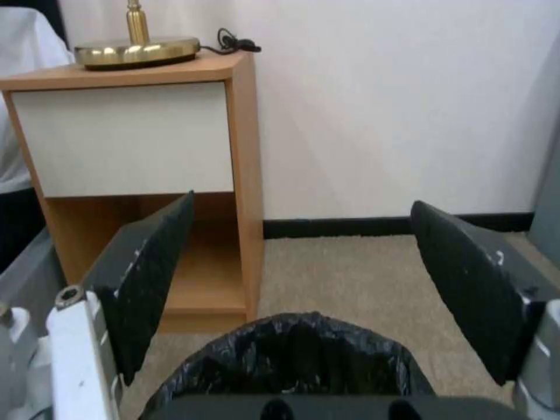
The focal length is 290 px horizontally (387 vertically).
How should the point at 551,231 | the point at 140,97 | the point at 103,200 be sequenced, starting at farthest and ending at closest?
the point at 551,231 → the point at 103,200 → the point at 140,97

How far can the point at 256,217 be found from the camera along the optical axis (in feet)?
2.42

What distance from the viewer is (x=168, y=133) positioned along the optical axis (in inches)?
19.18

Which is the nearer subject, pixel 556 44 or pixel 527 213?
pixel 556 44

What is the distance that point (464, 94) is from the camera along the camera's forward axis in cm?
76.8

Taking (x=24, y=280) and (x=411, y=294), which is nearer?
(x=24, y=280)

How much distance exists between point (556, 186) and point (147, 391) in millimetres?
1091

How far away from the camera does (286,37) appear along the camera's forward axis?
29.06 inches

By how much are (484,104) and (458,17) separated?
0.643ft

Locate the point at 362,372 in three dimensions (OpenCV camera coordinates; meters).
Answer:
(0.085, 0.125, 0.287)

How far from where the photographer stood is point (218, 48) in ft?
2.46

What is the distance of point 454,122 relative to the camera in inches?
31.26

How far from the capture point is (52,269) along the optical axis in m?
0.58

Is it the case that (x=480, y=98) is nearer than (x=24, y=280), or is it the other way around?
(x=24, y=280)

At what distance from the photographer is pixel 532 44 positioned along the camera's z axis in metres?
0.72

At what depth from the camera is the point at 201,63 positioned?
50.7 centimetres

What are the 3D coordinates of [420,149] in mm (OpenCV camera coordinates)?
(411, -129, 823)

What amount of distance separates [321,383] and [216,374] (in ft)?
0.38

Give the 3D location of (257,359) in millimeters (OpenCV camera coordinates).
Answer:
(-24, 123, 307)

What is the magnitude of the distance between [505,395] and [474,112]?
54.2cm

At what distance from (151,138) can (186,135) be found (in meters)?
0.06

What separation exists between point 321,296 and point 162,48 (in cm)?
55.3

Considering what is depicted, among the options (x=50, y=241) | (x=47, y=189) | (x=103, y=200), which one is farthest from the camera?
(x=103, y=200)
